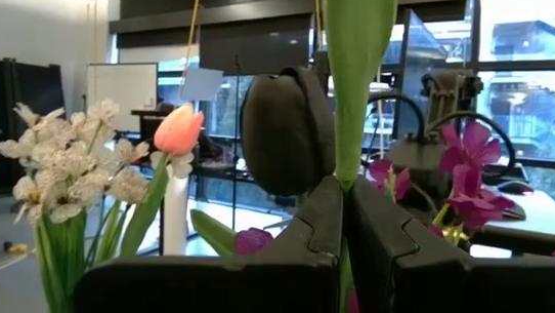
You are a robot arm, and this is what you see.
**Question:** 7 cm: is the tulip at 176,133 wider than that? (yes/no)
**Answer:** No

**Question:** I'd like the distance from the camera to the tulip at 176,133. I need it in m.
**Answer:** About 0.27 m.

